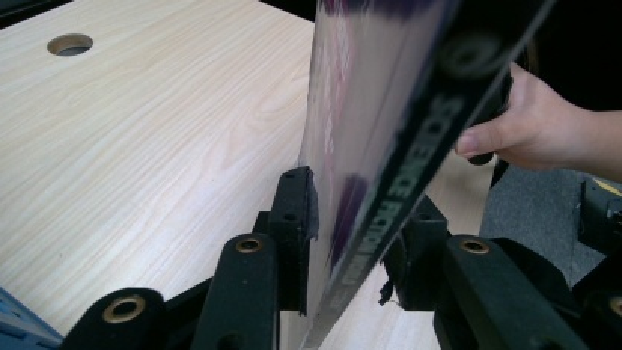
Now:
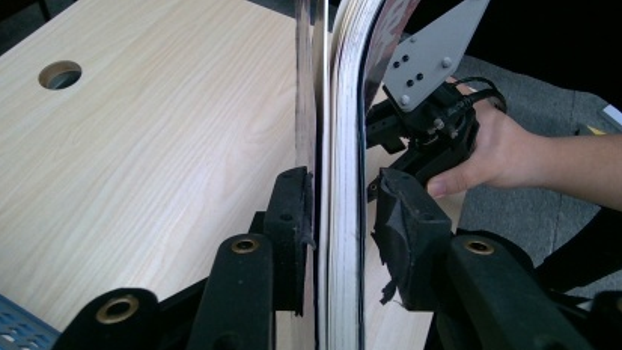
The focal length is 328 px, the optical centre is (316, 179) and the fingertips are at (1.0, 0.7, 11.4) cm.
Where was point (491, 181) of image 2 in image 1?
[529, 143]
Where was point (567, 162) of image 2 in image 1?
[611, 131]
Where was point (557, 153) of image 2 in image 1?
[600, 122]
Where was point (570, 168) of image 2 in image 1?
[615, 138]
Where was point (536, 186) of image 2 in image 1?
[575, 160]
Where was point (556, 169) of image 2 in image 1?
[600, 139]
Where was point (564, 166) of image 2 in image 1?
[608, 136]
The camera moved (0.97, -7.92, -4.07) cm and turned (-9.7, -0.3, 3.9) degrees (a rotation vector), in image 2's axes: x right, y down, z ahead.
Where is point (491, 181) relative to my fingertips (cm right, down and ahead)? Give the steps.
In image 1: (529, 143)
Lens distortion: small
Corrected for the turn = (529, 143) rotated by (9.7, 0.3, -3.9) degrees = (535, 70)
Shift in y = 70 - 181 = -111 px
Pixels from centre = 70 - 179 = -109 px
Depth = (focal length * move down - pixels from centre * move ahead) / shift = (328 * (-7.92) - (-109) * (-4.07)) / (-111) = (-2597.76 - 443.63) / (-111) = -3041.39 / (-111) = 27.4 cm
Right of the camera ≈ 14.8 cm
Down from the camera ≈ 0.2 cm
From the fingertips = (right, down, depth) - fingertips = (14.8, 0.2, 27.4) - (1.0, 0.7, 11.4) = (13.8, -0.5, 16.0) cm
Would the fingertips close on that exact spot? no
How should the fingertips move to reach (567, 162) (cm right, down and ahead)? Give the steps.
In image 1: (611, 131)
Lens distortion: small
Corrected for the turn = (611, 131) rotated by (9.7, 0.3, -3.9) degrees = (622, 50)
Shift in y = 50 - 162 = -112 px
Pixels from centre = 50 - 179 = -129 px
Depth = (focal length * move down - pixels from centre * move ahead) / shift = (328 * (-7.92) - (-129) * (-4.07)) / (-112) = (-2597.76 - 525.03) / (-112) = -3122.79 / (-112) = 27.9 cm
Right of the camera ≈ 21.6 cm
Down from the camera ≈ -1.5 cm
From the fingertips = (right, down, depth) - fingertips = (21.6, -1.5, 27.9) - (1.0, 0.7, 11.4) = (20.6, -2.2, 16.5) cm
Would the fingertips close on that exact spot? no
